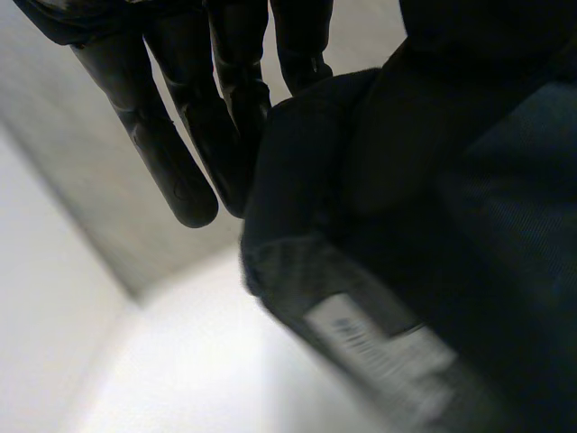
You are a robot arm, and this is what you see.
Depth estimate for point 64,78, please. I need it in millimeters.
approximately 544 mm
How far apart, point to point, are point 94,89 and point 64,78 in millimeters?
approximately 44 mm
Determine whether point 226,308 or point 138,301 is closer to the camera.
point 226,308
I'm trying to figure out if point 94,89 or point 205,229 is closer to the camera. Which?
point 94,89
What's the camera's distance to point 53,122 in millimeters?
approximately 561 mm
Find the depth of point 123,318. I need it in millimeters.
approximately 604 mm
How far is it from point 226,308 over to point 123,318 in millimeters?
approximately 233 mm
